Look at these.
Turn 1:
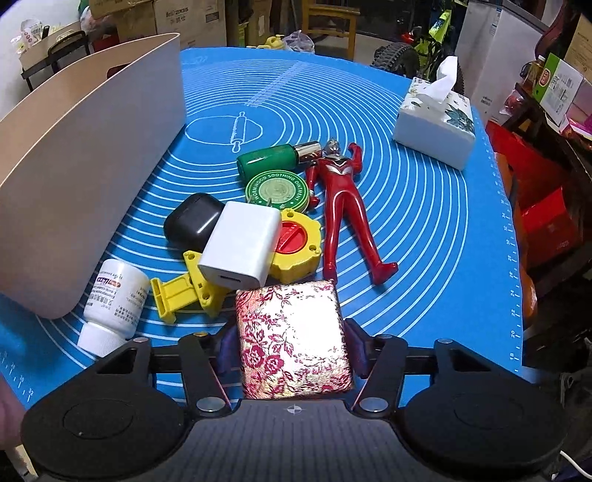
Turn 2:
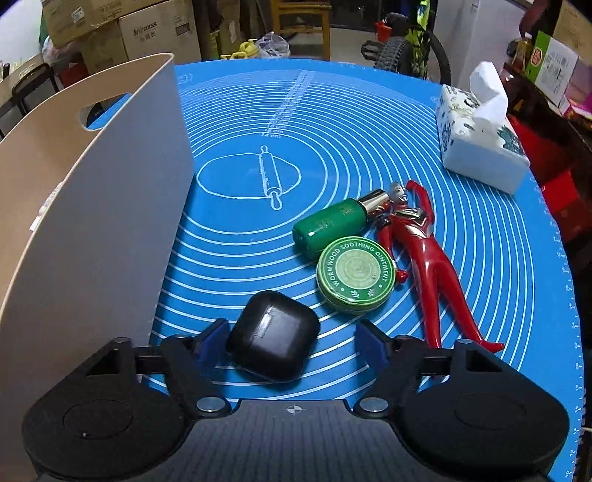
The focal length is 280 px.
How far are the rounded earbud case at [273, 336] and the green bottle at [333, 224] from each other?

83 millimeters.

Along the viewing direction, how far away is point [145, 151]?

132 millimeters.

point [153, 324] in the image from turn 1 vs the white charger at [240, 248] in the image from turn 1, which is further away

Point [153, 324] in the image from turn 1.

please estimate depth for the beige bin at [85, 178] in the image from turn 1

143 millimeters.

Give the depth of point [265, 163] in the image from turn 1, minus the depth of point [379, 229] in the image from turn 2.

30 millimeters.

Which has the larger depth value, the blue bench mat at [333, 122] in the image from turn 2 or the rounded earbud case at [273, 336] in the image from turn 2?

The blue bench mat.

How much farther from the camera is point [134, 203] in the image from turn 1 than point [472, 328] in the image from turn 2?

75 millimeters.

